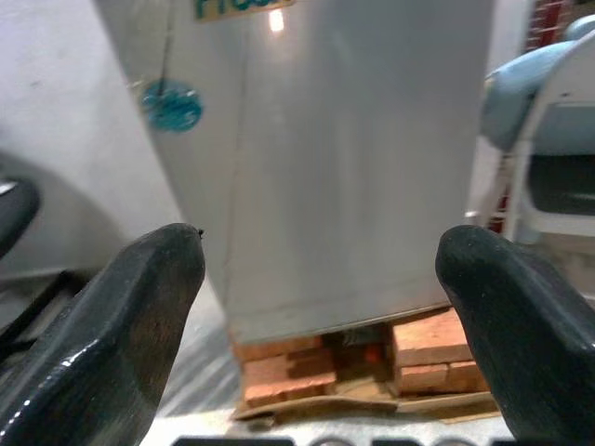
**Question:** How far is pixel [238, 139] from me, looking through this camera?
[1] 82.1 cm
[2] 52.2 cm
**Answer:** [2] 52.2 cm

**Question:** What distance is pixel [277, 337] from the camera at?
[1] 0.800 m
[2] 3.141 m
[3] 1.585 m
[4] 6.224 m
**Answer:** [1] 0.800 m

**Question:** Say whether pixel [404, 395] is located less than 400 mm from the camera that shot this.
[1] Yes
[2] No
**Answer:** [2] No

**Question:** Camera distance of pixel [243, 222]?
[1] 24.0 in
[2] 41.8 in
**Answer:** [1] 24.0 in

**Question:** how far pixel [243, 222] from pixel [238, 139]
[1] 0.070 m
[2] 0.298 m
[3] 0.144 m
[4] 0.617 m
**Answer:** [3] 0.144 m

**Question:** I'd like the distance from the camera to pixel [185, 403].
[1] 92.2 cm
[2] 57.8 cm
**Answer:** [1] 92.2 cm

